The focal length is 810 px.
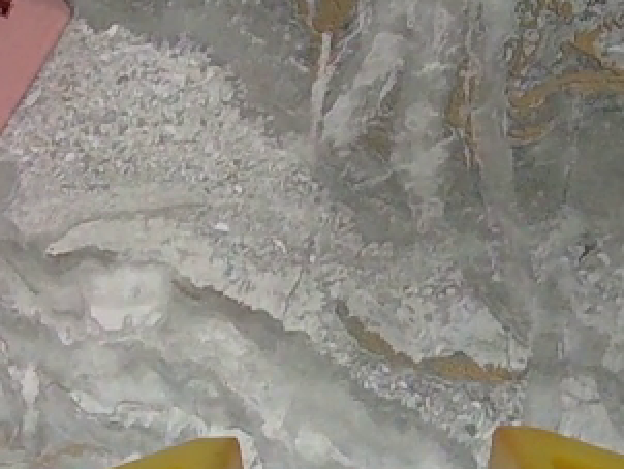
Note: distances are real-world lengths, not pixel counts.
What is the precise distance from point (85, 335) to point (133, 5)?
8.1 centimetres

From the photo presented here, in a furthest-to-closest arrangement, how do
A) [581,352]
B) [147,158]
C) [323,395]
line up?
[147,158]
[323,395]
[581,352]

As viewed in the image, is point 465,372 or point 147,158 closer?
point 465,372

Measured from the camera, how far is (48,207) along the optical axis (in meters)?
0.206

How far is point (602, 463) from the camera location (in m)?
0.082

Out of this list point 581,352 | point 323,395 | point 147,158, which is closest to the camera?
point 581,352

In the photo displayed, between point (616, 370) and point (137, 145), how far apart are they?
0.117m

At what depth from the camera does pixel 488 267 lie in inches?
6.02

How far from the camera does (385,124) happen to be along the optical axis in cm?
16.3

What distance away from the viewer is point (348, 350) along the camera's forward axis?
16.7 cm

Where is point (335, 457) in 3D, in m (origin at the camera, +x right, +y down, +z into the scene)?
(0.005, 0.045, 0.168)

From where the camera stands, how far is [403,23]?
161 mm

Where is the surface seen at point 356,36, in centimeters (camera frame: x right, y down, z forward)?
(0.9, -4.2, 16.6)

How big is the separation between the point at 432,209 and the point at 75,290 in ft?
0.307

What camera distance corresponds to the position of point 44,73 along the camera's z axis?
207 millimetres

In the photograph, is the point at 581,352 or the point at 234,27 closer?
the point at 581,352

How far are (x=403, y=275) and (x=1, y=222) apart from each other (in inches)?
4.42

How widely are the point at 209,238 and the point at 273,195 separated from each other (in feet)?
0.062

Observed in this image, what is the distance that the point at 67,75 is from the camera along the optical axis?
204 millimetres

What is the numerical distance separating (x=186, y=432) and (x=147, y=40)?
9.1 cm

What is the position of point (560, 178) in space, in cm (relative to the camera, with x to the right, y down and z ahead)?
(4.6, -1.0, 14.6)

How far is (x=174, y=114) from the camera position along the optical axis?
0.616 ft

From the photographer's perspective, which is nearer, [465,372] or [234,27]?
[465,372]
